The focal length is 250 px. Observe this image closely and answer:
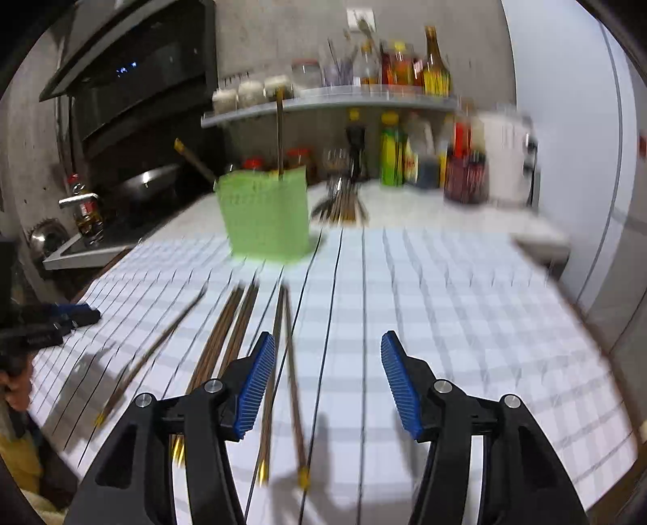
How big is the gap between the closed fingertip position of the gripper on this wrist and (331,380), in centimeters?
10.2

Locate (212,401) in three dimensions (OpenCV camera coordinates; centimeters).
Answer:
(-3.6, 4.0, 6.6)

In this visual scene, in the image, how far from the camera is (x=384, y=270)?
1.151 ft

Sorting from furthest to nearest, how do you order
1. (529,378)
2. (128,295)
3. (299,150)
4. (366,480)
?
(299,150) → (128,295) → (529,378) → (366,480)

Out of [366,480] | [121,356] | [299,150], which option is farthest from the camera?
[299,150]

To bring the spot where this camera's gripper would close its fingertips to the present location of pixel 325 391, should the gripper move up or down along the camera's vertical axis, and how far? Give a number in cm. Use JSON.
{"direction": "down", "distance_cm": 6.5}

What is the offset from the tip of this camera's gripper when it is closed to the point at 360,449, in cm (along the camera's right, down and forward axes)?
(2.5, 9.7, 2.7)

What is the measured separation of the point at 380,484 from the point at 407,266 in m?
0.292

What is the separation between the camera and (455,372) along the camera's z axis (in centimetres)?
20.2

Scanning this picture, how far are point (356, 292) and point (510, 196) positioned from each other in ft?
2.029

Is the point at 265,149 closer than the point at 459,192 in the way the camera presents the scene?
No

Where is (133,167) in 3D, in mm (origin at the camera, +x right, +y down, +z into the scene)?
(-864, -486, 788)

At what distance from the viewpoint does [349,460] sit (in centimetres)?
15.0

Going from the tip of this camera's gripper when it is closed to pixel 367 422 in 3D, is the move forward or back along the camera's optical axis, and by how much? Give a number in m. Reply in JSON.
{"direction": "forward", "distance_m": 0.046}

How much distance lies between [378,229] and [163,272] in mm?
421

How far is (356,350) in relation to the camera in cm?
24.1

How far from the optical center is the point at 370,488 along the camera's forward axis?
0.129m

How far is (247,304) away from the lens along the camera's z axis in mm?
309

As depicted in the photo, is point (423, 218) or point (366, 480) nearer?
point (366, 480)

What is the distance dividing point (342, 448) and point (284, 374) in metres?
0.091

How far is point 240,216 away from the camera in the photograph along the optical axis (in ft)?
1.194

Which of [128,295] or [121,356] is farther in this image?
[128,295]

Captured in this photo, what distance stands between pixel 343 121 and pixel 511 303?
708 mm

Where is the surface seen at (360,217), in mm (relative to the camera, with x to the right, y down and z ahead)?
(75, -129, 533)

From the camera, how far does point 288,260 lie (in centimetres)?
38.5

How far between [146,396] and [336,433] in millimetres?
153

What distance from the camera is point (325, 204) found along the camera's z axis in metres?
0.604
